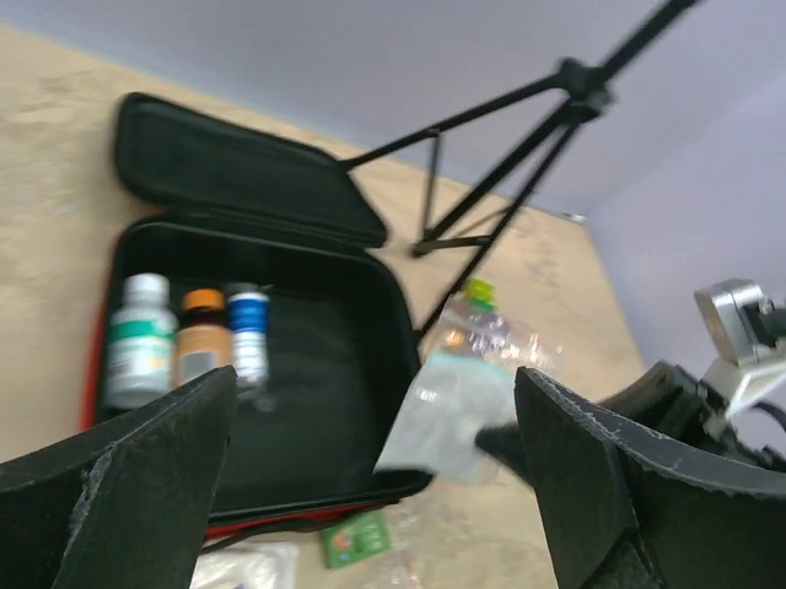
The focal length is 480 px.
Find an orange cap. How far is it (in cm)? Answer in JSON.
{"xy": [205, 297], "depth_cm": 39.8}
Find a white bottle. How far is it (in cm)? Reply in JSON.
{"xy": [143, 328], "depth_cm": 34.9}
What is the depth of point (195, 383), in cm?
12.4
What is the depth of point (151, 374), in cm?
33.6
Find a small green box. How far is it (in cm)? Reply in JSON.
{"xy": [359, 539], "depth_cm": 39.8}
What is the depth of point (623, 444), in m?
0.086
